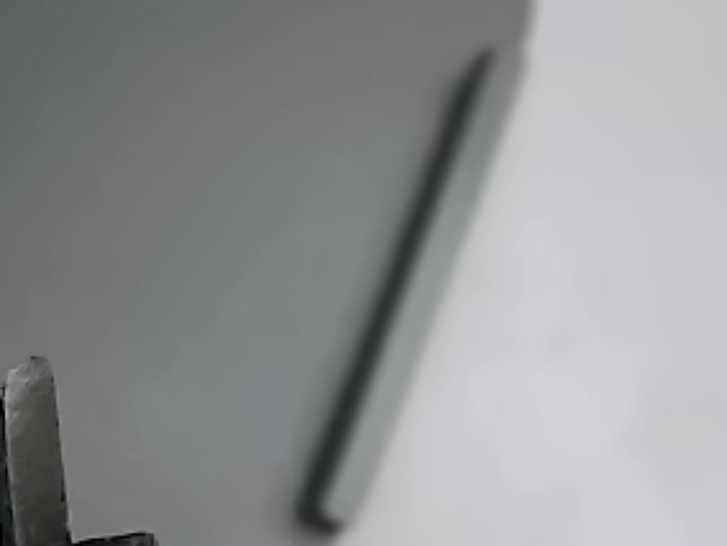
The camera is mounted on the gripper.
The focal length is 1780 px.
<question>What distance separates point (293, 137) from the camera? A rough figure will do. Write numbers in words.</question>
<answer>Thirty-one centimetres.</answer>
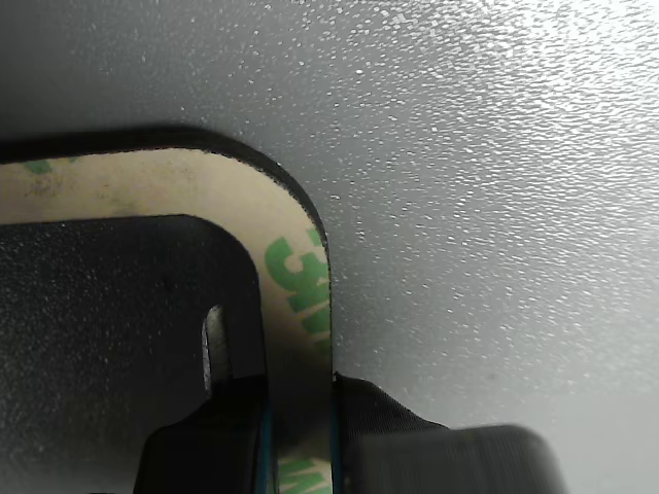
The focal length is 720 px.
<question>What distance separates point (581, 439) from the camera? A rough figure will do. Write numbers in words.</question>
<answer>Fifteen centimetres.</answer>
